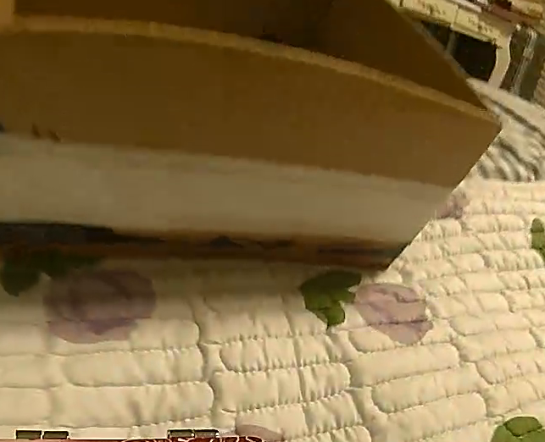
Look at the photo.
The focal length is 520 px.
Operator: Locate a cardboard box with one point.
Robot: (209,129)
